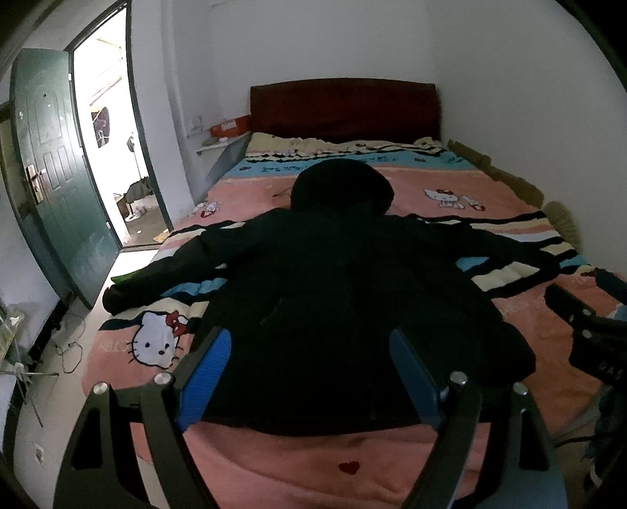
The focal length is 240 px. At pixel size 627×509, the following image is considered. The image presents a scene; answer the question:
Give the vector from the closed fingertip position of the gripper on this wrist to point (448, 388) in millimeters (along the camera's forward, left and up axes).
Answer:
(-65, -48, -9)

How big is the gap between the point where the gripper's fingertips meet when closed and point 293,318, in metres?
0.226

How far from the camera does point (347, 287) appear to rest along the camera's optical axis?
42.3 cm

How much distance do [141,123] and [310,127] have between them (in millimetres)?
1185

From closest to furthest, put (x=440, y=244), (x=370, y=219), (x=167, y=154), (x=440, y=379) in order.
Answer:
(x=440, y=379) → (x=440, y=244) → (x=370, y=219) → (x=167, y=154)

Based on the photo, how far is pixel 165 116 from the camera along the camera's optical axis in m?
1.027

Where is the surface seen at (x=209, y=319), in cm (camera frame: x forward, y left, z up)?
(38.2, 17.5, -9.5)

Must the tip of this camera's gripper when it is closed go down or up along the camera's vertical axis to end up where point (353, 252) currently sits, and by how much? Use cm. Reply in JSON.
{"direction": "up", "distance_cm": 6.0}

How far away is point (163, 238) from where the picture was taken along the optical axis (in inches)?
70.69

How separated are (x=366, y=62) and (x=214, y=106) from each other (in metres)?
1.220

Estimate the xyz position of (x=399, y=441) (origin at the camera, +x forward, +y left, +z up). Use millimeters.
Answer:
(231, -114, -228)

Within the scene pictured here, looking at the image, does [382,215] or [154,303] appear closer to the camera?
[154,303]

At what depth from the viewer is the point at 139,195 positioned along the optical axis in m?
2.066

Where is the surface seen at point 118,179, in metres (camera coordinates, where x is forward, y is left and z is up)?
(2.094, 2.351, 1.042)

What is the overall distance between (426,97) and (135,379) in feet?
7.160

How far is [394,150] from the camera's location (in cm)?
135.7

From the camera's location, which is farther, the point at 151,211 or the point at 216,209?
the point at 151,211

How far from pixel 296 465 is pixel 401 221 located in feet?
2.003

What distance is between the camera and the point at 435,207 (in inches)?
30.46

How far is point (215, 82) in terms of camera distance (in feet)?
4.606

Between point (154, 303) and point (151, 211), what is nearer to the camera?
point (154, 303)

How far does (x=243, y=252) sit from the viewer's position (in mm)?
540

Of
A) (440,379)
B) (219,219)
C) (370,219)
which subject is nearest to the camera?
(440,379)

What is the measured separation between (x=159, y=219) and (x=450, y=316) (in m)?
2.596

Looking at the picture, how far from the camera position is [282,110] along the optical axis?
150.4 cm

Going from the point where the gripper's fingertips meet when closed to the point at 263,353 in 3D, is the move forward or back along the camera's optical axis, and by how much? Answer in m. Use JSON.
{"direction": "forward", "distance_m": 0.165}

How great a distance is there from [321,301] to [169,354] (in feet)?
0.963
